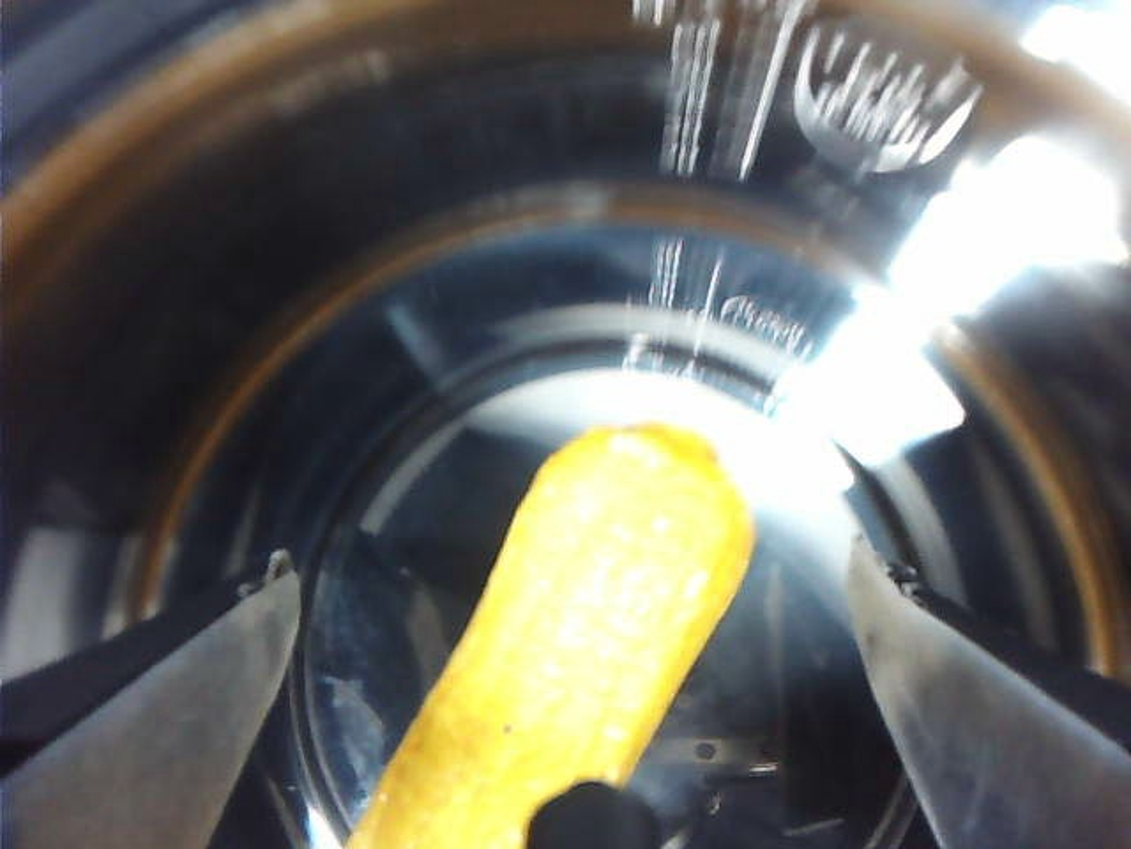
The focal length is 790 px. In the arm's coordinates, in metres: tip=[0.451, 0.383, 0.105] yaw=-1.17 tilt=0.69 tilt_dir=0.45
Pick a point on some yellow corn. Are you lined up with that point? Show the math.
Yellow corn: at (619, 533)
Spot straight below the gripper: (578, 576)
Offset right in the picture ≈ 0.007 m
Offset up in the picture ≈ 0.006 m
Picture right, in the arm's axes = (cos(yaw), sin(yaw)) = (cos(-1.17), sin(-1.17)) = (0.390, -0.921)
Picture up, in the arm's axes = (-sin(yaw), cos(yaw)) = (0.921, 0.390)
Move = offset right * picture right + offset up * picture up = 0.007 * (0.390, -0.921) + 0.006 * (0.921, 0.390) = (0.008, -0.004) m
Goal = tip + move = (0.451, 0.383) + (0.008, -0.004) = (0.459, 0.379) m
Distance to move = sqrt(0.008^2 + (-0.004)^2) = 0.009 m
Lined up (within 0.02 m)? 0.009 < 0.02, so yes
